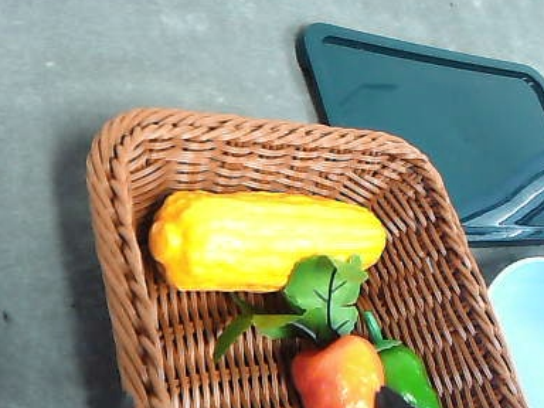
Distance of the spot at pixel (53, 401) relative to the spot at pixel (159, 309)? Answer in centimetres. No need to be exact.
Around 6 centimetres, point to point.
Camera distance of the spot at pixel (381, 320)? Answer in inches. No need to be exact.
It's 14 inches away.
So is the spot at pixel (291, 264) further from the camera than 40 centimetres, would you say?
no
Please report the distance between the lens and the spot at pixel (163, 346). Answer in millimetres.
About 283 millimetres.
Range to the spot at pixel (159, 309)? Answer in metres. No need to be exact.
0.29 metres from the camera.
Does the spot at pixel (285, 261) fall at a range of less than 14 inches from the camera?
yes
